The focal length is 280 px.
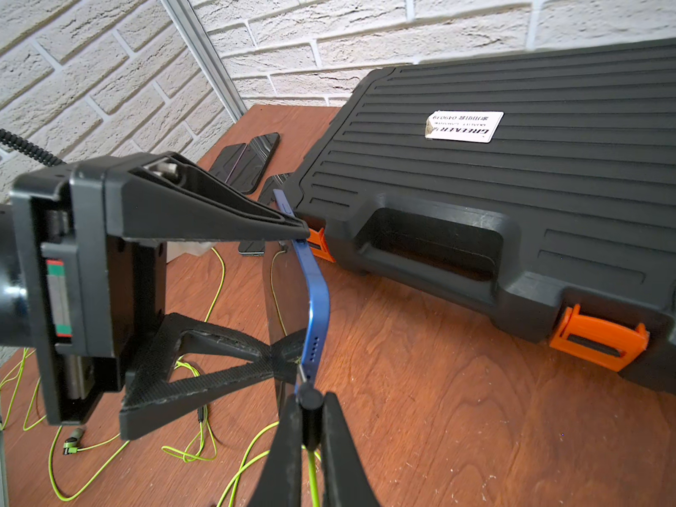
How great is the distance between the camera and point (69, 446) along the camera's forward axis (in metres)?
0.304

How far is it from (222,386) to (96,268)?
0.079 m

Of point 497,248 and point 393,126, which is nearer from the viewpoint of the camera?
point 497,248

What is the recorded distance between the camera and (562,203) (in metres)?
0.208

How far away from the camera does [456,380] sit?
0.238 metres

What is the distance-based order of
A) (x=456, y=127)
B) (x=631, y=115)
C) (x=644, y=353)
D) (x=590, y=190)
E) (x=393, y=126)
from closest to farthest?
(x=644, y=353) < (x=590, y=190) < (x=631, y=115) < (x=456, y=127) < (x=393, y=126)

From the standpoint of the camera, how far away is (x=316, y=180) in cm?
30.8

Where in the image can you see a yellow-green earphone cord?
(312,479)

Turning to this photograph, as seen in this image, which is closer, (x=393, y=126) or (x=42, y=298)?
(x=42, y=298)

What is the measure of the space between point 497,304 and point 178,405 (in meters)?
0.206

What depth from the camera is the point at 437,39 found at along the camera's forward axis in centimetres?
37.6

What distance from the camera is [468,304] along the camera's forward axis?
22.9cm

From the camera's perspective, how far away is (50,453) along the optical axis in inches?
12.32

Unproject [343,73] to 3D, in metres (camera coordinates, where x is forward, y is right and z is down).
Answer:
(0.494, 0.007, -0.293)

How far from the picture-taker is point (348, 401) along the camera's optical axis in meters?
0.253

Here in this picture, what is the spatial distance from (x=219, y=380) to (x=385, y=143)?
10.27 inches

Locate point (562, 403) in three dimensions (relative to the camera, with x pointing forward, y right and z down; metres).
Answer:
(0.213, 0.153, 0.096)

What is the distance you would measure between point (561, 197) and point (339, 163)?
0.632 ft
